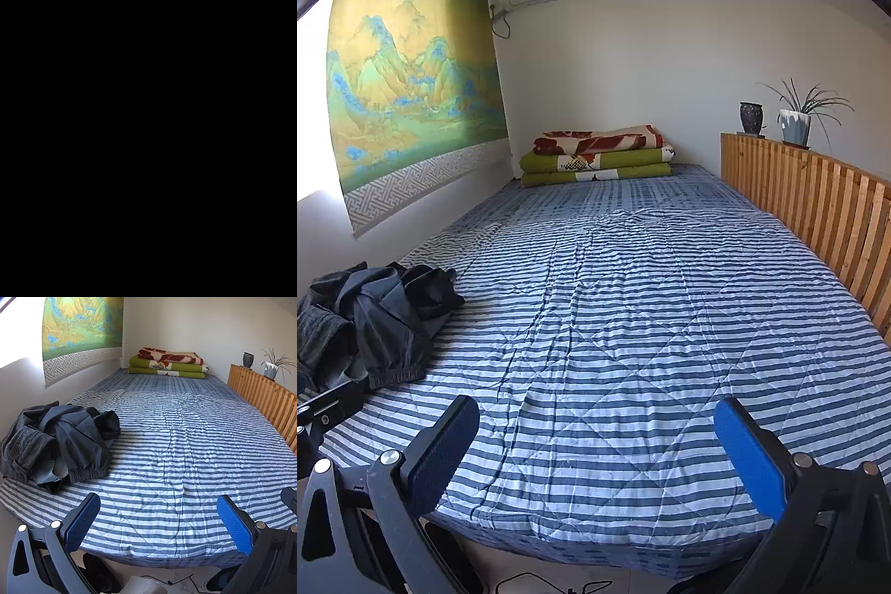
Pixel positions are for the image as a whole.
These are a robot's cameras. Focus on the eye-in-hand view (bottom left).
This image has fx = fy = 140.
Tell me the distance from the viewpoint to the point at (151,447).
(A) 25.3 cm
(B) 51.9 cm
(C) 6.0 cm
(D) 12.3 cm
B
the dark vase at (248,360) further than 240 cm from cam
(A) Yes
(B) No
B
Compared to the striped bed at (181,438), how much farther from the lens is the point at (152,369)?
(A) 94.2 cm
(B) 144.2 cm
A
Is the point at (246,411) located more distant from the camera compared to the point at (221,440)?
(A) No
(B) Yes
B
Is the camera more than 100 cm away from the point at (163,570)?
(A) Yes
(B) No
B
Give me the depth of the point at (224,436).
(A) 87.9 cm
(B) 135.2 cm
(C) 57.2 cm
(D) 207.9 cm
C
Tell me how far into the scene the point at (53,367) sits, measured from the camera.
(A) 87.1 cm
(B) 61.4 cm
B
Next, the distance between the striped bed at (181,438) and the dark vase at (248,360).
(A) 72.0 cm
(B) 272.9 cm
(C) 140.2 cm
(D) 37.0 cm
C
